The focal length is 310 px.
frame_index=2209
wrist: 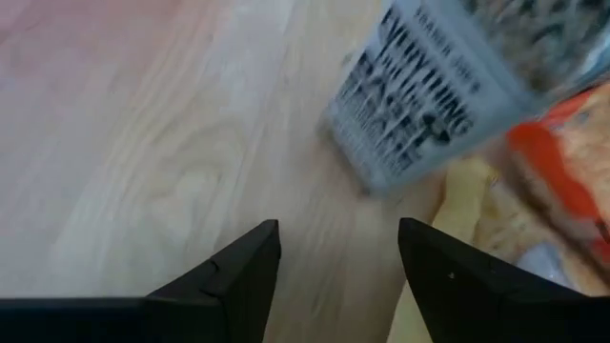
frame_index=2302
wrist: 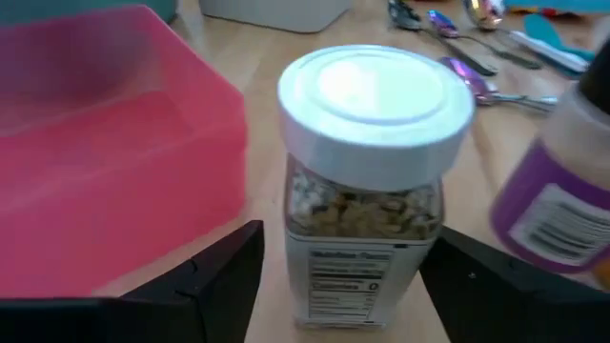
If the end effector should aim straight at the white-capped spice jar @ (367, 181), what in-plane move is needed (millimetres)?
Right: 3 millimeters, up: 32 millimeters
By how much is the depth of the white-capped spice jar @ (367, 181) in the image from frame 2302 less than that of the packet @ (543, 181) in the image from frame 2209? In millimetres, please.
70 millimeters
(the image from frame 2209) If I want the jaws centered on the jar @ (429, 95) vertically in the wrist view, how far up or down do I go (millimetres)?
Up: 47 millimeters
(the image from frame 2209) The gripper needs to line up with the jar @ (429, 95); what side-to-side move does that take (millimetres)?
Right: 21 millimeters
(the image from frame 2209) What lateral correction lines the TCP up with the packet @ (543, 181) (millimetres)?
Right: 94 millimeters
